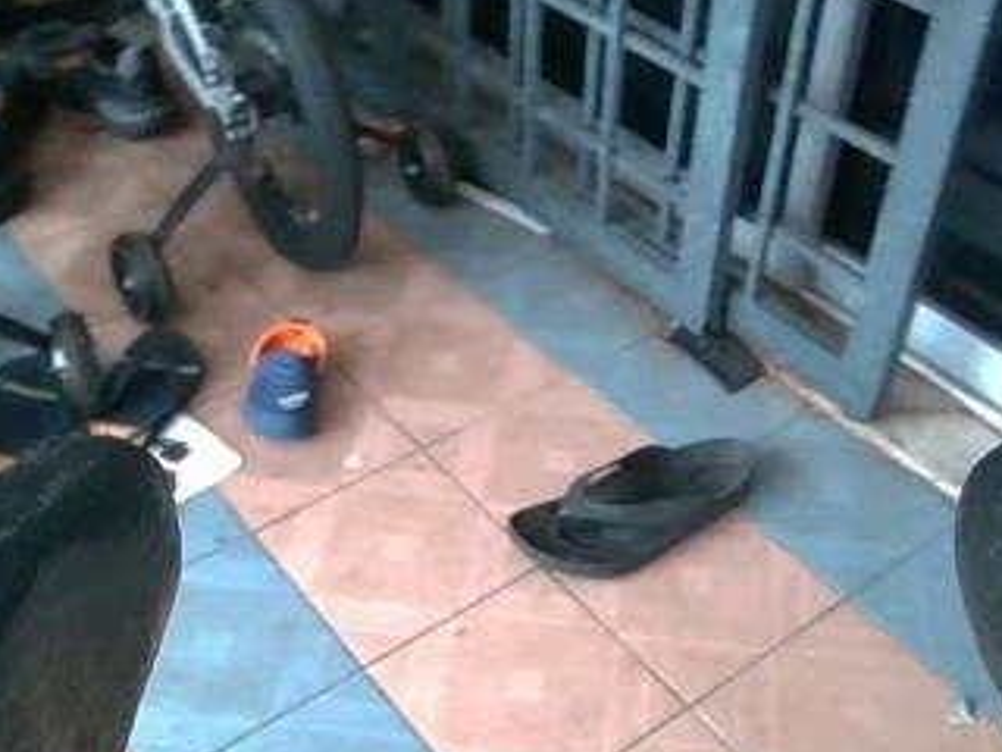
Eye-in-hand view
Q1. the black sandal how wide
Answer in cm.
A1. 9.9 centimetres

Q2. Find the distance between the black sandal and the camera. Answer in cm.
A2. 118.4 centimetres

